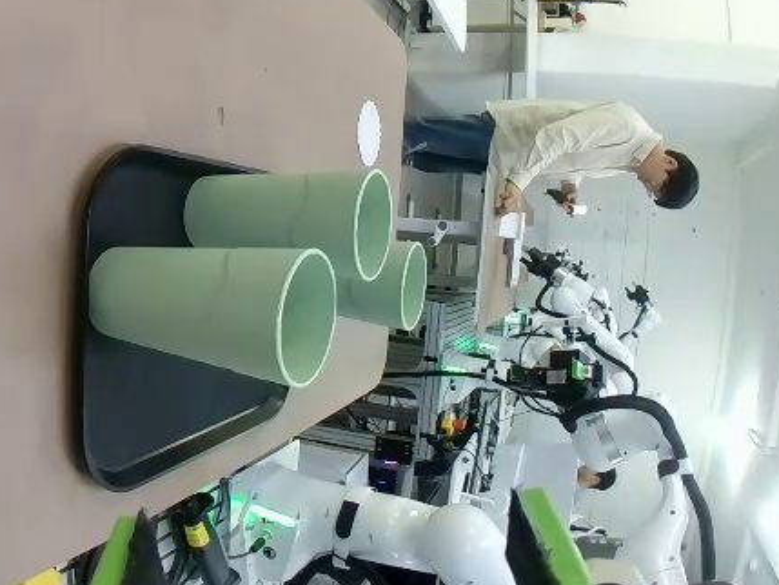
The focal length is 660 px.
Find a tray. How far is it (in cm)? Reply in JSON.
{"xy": [151, 415], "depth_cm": 52.4}
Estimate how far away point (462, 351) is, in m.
2.67
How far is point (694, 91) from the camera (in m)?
3.55
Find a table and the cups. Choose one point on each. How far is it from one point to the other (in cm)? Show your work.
Table: pixel (29, 53), depth ≈ 36.5 cm
Cups: pixel (233, 309), depth ≈ 37.8 cm
Gap in the image plane ≈ 20.6 cm
Depth gap = 37.8 − 36.5 = 1.3 cm
Distance = √(gap in the image plane² + depth gap²) = √(20.6² + 1.3²) = 20.6 cm
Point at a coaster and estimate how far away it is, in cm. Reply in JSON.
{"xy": [373, 129], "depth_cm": 95.8}
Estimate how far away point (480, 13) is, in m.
4.04
